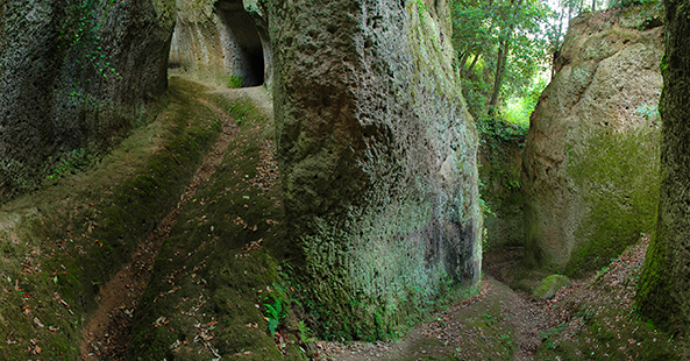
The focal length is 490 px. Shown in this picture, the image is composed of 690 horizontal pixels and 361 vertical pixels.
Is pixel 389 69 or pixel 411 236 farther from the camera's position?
pixel 411 236

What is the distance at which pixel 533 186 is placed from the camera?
1535 cm

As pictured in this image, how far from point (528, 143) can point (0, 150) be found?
47.3 ft

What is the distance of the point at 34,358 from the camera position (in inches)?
207

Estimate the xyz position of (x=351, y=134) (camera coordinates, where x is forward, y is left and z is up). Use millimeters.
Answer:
(6728, -96, 644)

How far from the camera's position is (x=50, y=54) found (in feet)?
25.1

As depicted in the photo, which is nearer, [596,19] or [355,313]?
[355,313]

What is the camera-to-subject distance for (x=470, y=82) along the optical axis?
19408 mm

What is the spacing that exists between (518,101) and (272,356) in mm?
26720

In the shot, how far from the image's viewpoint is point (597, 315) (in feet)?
27.5

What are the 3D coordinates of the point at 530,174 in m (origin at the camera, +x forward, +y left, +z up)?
(15.69, -5.94, 0.22)

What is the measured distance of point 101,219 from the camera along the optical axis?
811cm

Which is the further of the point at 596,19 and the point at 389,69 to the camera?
the point at 596,19

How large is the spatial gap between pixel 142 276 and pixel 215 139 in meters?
5.13

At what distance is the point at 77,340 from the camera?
20.1ft

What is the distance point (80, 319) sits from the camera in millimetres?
6471

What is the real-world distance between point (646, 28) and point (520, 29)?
16.7 feet

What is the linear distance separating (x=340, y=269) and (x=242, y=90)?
9.32m

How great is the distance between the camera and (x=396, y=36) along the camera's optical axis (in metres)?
7.30

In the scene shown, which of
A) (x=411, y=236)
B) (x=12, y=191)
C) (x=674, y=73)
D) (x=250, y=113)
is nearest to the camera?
(x=674, y=73)

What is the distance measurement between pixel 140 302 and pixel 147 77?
593 cm

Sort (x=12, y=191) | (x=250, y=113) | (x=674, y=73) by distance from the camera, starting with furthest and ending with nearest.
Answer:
(x=250, y=113) > (x=12, y=191) > (x=674, y=73)

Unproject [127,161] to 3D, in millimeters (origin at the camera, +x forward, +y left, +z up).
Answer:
(9628, 4329, 390)
